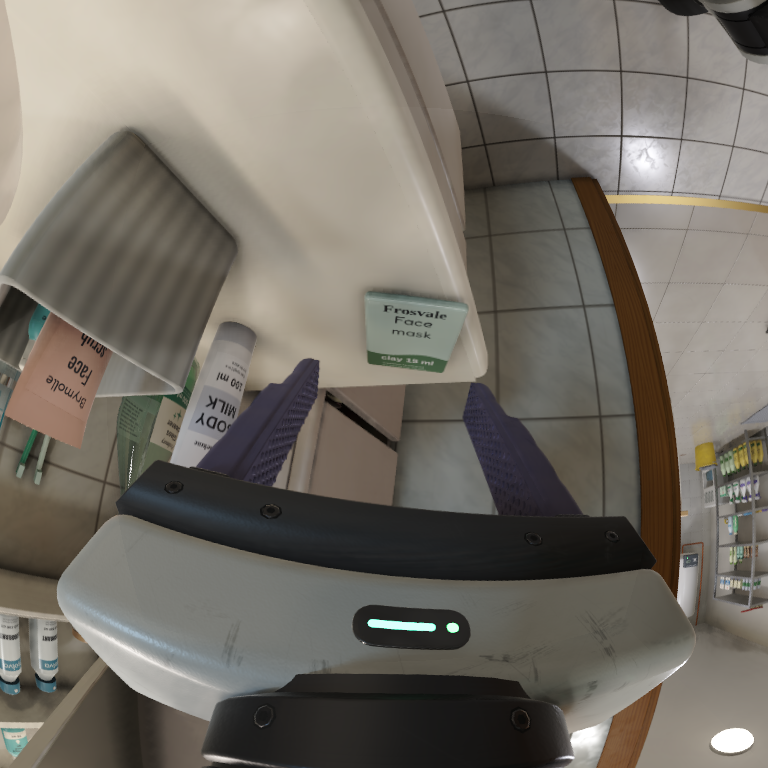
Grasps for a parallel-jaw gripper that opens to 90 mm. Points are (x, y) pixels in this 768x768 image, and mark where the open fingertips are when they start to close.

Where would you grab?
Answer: [[353, 328], [467, 341]]

